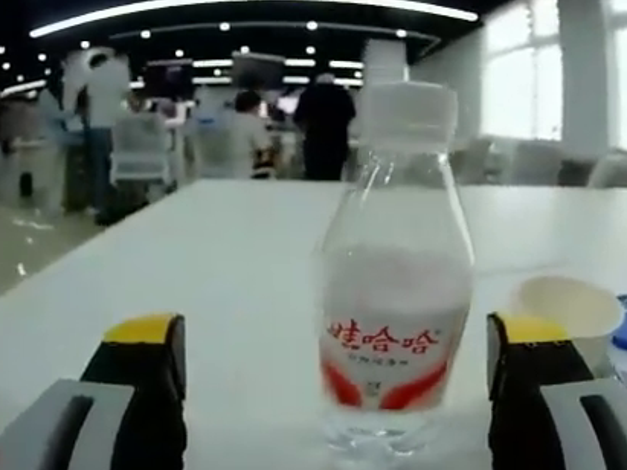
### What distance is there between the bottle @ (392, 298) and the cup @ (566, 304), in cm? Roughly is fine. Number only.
13

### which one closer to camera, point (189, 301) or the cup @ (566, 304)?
cup @ (566, 304)

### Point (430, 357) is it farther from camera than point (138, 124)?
no

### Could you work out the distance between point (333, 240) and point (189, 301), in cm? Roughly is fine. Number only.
23

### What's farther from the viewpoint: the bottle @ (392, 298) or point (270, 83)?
point (270, 83)

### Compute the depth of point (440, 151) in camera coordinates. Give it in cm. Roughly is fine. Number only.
9

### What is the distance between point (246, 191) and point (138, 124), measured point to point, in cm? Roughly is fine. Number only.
201

